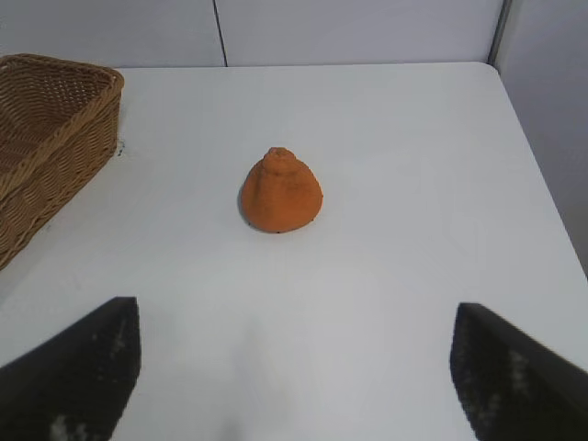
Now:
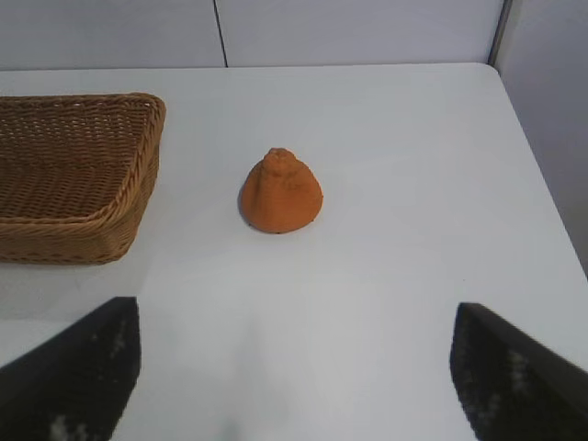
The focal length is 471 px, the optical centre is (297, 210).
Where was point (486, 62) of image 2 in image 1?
[486, 61]
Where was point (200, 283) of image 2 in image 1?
[200, 283]
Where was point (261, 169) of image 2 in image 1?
[261, 168]
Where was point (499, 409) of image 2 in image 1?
on the gripper
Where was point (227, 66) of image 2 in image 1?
[227, 66]
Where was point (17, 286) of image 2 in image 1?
[16, 285]
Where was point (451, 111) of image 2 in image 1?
[451, 111]
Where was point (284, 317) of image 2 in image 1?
[283, 317]
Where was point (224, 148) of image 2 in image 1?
[224, 147]
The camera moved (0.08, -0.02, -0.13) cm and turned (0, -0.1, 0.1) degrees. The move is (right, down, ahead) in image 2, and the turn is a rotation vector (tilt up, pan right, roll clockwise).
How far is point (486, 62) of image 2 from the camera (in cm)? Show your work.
In image 1: (486, 61)
Lens distortion: small
Corrected for the turn = (486, 61) rotated by (0, 0.1, -0.1) degrees = (487, 61)
Parallax in x = 487 - 486 = 1 px, too small to triangulate
Estimated depth ≈ 70.2 cm
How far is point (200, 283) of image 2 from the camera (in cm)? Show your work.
In image 1: (200, 283)
Lens distortion: small
Corrected for the turn = (200, 283) rotated by (0, 0.1, -0.1) degrees = (201, 283)
Parallax in x = 201 - 200 = 1 px, too small to triangulate
Estimated depth ≈ 43.0 cm
